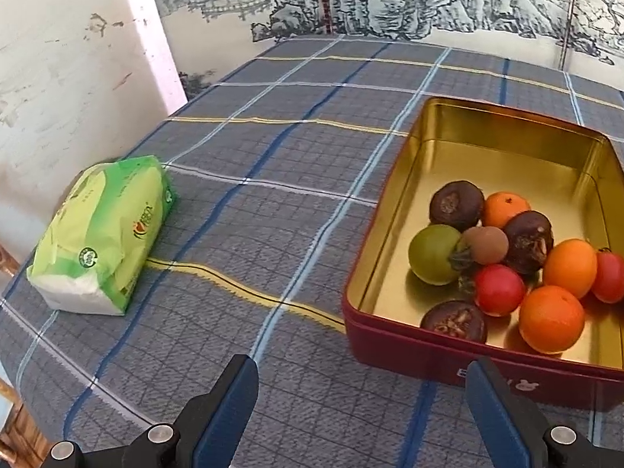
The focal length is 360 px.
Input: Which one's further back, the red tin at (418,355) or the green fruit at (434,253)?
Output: green fruit
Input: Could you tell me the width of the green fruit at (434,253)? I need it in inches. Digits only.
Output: 1.0
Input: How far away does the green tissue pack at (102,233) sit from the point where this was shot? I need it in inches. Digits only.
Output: 8.6
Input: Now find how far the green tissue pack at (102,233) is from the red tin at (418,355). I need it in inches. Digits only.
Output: 9.2
